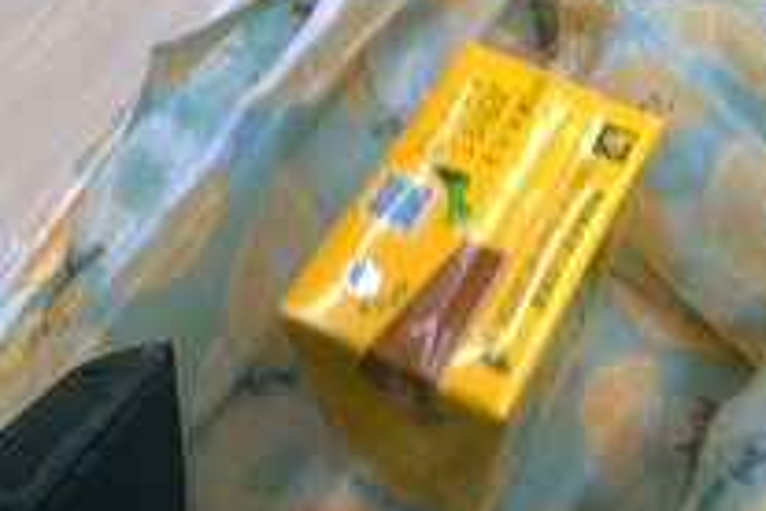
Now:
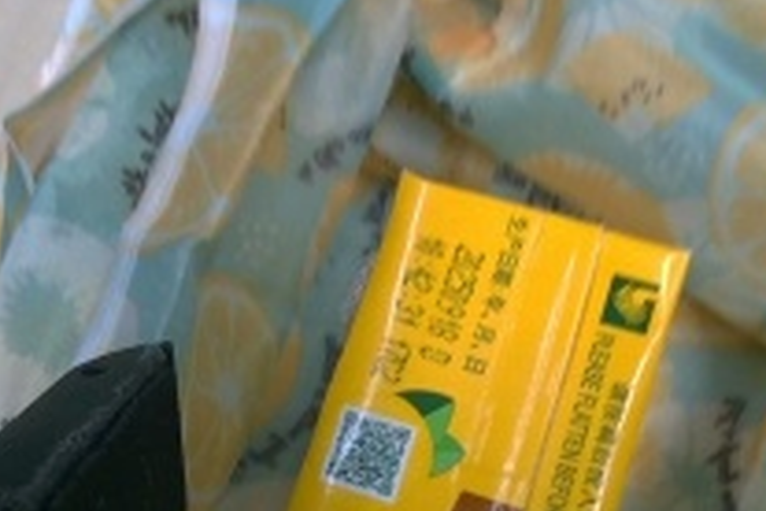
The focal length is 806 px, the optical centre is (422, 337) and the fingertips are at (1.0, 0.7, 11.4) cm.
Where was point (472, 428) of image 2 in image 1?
[482, 198]
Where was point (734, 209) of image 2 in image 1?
[721, 210]
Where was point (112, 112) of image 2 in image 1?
[237, 60]
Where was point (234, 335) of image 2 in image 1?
[295, 224]
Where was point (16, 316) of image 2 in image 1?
[124, 180]
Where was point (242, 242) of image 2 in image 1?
[317, 160]
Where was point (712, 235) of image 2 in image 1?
[701, 232]
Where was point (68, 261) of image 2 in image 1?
[174, 150]
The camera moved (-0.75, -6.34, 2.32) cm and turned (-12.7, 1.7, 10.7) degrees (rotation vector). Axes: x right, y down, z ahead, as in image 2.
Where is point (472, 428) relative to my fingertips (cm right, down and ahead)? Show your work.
In image 1: (482, 198)
Lens distortion: small
Without the rotation = (482, 198) rotated by (12.7, -1.7, -10.7) degrees = (415, -3)
Shift in y = -3 - 428 = -431 px
Pixels from centre = -3 - 337 = -340 px
Depth = (focal length * move down - pixels from centre * move ahead) / shift = (806 * (-6.34) - (-340) * 2.32) / (-431) = (-5110.04 - (-788.8)) / (-431) = -4321.24 / (-431) = 10.0 cm
Right of the camera = (x - centre x) * depth / focal length = (472 - 422) * 10.0 / 806 = 0.6 cm
Down from the camera = (y - centre y) * depth / focal length = (428 - 337) * 10.0 / 806 = 1.1 cm
Offset = (right, down, depth) - fingertips = (0.6, 1.1, 10.0) - (1.0, 0.7, 11.4) = (-0.4, 0.4, -1.4) cm
If I closed now, would that point be between the fingertips? yes
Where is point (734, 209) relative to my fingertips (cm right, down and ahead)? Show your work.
In image 1: (721, 210)
Lens distortion: small
Without the rotation = (721, 210) rotated by (12.7, -1.7, -10.7) degrees = (666, -36)
Shift in y = -36 - 209 = -245 px
Pixels from centre = -36 - 337 = -373 px
Depth = (focal length * move down - pixels from centre * move ahead) / shift = (806 * (-6.34) - (-373) * 2.32) / (-245) = (-5110.04 - (-865.36)) / (-245) = -4244.68 / (-245) = 17.3 cm
Right of the camera = (x - centre x) * depth / focal length = (734 - 422) * 17.3 / 806 = 6.7 cm
Down from the camera = (y - centre y) * depth / focal length = (209 - 337) * 17.3 / 806 = -2.7 cm
Offset = (right, down, depth) - fingertips = (6.7, -2.7, 17.3) - (1.0, 0.7, 11.4) = (5.7, -3.4, 5.9) cm
If I closed now, would that point be between the fingertips? no
